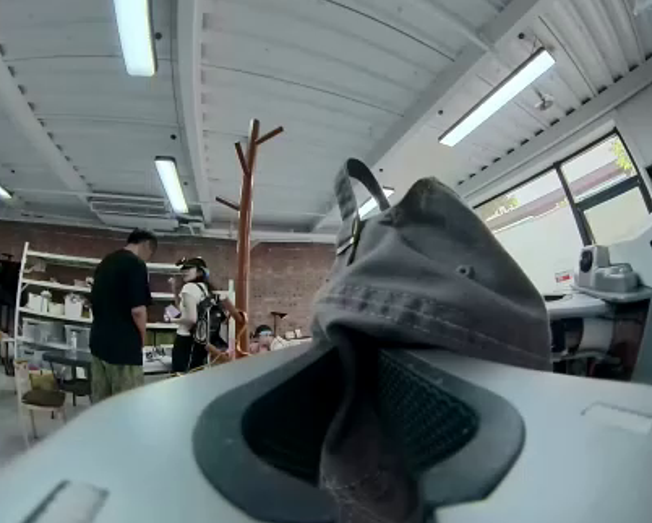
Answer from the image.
Taking depth into account, point (521, 194) and the grey cloth at (417, 337) are 4.07 metres apart.
The image puts the grey cloth at (417, 337) at a depth of 0.09 metres.
Point (330, 205) is at a depth of 3.90 metres.
Point (458, 184) has a depth from the camera of 3.44 metres.
Measured from the camera, the farther of point (185, 294) and point (521, 194) is point (521, 194).
The 3D distance between point (185, 294) and point (266, 31) comes to 1.93 metres.
